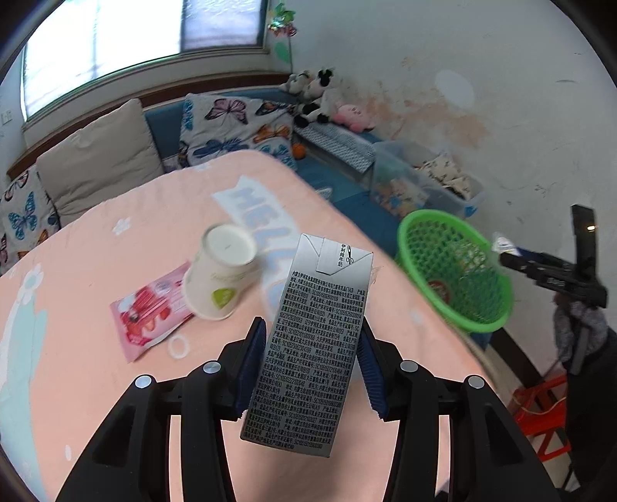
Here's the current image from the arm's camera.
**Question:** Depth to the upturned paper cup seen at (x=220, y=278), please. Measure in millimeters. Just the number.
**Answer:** 197

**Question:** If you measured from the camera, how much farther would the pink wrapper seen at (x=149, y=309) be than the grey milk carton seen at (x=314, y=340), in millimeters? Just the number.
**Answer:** 112

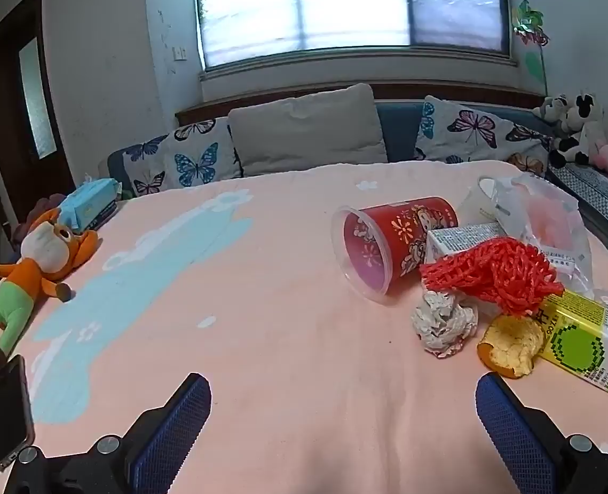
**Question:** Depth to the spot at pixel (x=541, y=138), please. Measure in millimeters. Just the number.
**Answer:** 1092

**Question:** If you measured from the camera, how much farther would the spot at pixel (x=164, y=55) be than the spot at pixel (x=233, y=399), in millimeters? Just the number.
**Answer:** 1198

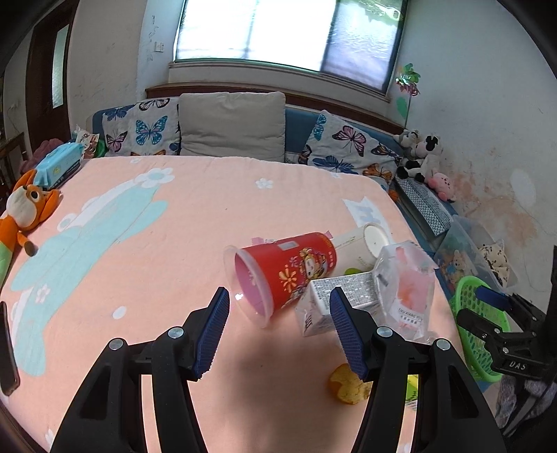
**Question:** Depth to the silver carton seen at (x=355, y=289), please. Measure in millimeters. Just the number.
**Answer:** 212

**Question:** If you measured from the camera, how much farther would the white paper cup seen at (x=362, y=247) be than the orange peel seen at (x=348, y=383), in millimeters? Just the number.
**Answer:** 66

